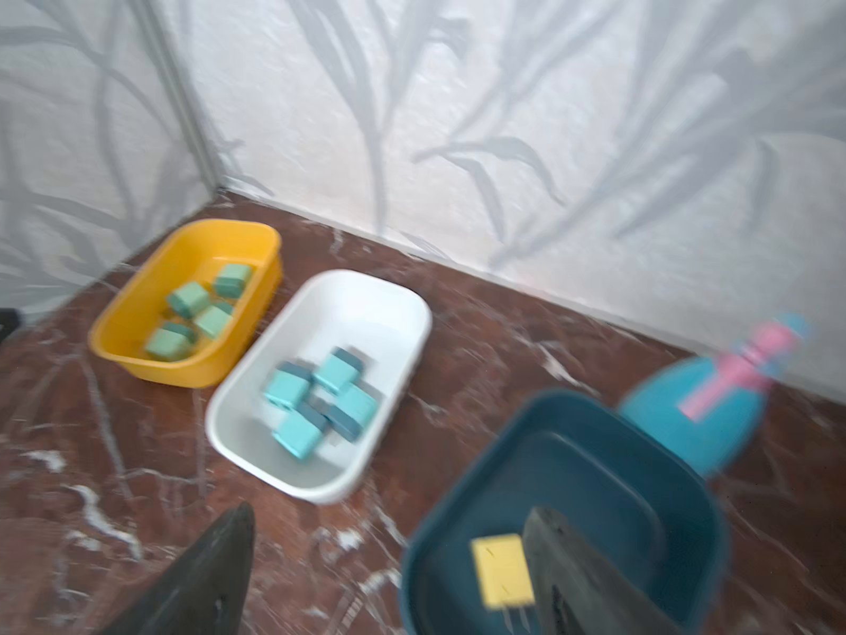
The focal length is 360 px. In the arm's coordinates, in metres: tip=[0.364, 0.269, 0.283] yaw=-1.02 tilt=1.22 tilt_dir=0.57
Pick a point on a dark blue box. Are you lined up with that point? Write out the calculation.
Dark blue box: at (605, 439)
Where the gripper would land if lowered vertically: (408, 620)
Error right in the picture ~ 0.193 m
Error up in the picture ~ 0.131 m
Picture right, in the arm's axes = (cos(yaw), sin(yaw)) = (cos(-1.02), sin(-1.02)) = (0.523, -0.852)
Picture up, in the arm's axes = (-sin(yaw), cos(yaw)) = (0.852, 0.523)
Move = error right * picture right + error up * picture up = 0.193 * (0.523, -0.852) + 0.131 * (0.852, 0.523) = (0.213, -0.096) m
New position = tip + move = (0.364, 0.269) + (0.213, -0.096) = (0.577, 0.173) m
Length of the move = sqrt(0.213**2 + (-0.096)**2) = 0.234 m
Lined up (within 0.02 m)? 0.234 >= 0.02, so no
